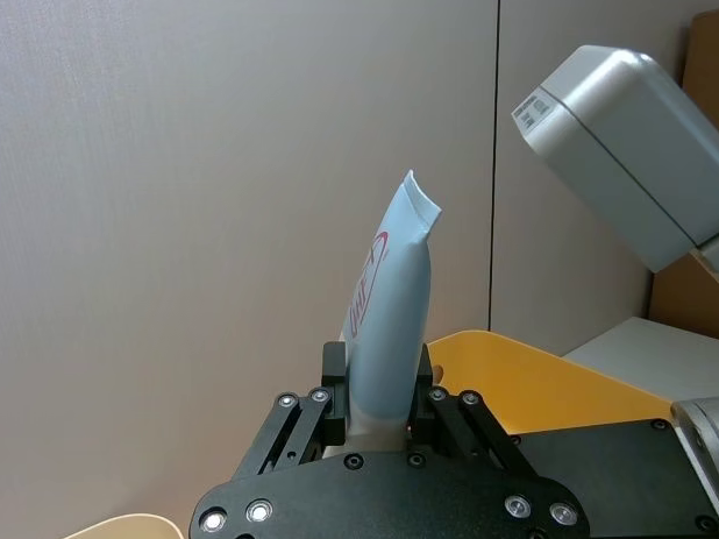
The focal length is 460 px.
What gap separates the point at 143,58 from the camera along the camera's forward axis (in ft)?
1.01

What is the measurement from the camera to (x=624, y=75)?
0.08 meters

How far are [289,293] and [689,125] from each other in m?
0.36

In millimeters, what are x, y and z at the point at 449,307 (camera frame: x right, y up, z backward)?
(108, -46, -548)

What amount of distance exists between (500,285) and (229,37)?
0.43 meters

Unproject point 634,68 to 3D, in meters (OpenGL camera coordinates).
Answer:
(0.049, 0.036, -0.081)

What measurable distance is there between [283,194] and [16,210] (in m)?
0.18

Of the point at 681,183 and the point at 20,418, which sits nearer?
the point at 681,183

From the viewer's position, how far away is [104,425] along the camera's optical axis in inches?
13.53

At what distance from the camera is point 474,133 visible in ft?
1.67

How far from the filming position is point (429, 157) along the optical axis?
0.48 m

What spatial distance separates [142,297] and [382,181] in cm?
23.9

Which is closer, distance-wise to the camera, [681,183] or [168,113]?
[681,183]

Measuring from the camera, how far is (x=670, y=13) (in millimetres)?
697

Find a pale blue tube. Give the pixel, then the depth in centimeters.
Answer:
[391,318], 14.2 centimeters

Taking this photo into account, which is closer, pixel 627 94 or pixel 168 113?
pixel 627 94

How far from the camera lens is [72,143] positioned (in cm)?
29.6

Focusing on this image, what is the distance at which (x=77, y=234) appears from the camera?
308 mm
